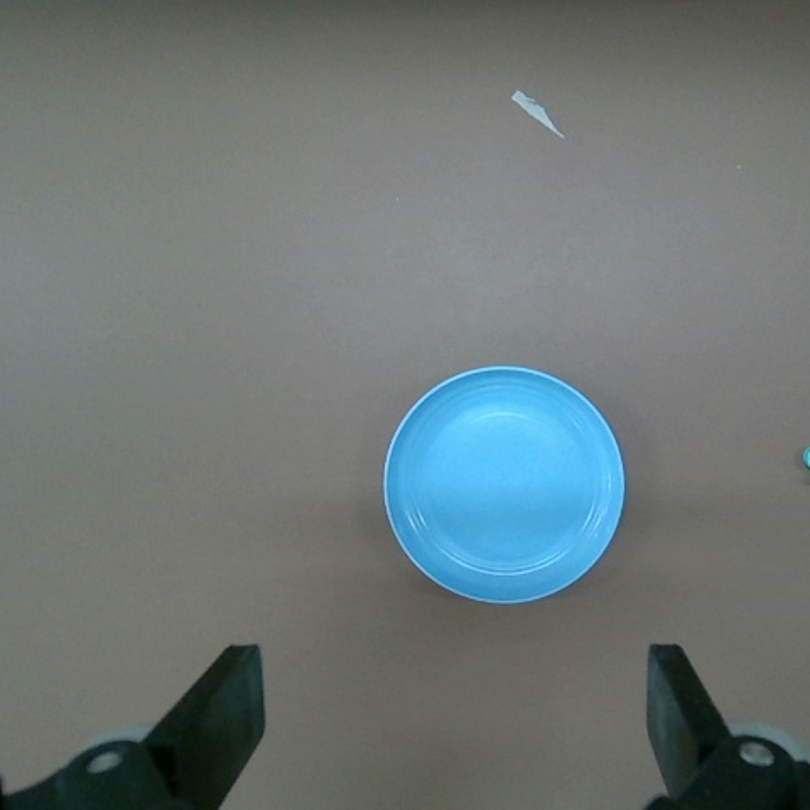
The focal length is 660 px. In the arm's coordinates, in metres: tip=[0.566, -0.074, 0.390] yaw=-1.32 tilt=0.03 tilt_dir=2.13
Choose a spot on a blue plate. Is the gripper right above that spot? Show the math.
Blue plate: at (505, 468)
Going straight down, the gripper lands at: (500, 440)
Error right in the image ~ 0.004 m
Error up in the image ~ -0.024 m
Image right, in the arm's axes = (cos(yaw), sin(yaw)) = (cos(-1.32), sin(-1.32)) = (0.248, -0.969)
Image up, in the arm's axes = (-sin(yaw), cos(yaw)) = (0.969, 0.248)
Move = error right * image right + error up * image up = 0.004 * (0.248, -0.969) + (-0.024) * (0.969, 0.248) = (-0.022, -0.010) m
New position = tip + move = (0.566, -0.074) + (-0.022, -0.010) = (0.544, -0.084) m
Length of the move = sqrt((-0.022)**2 + (-0.010)**2) = 0.024 m
Lined up (within 0.02 m)? 0.024 >= 0.02, so no
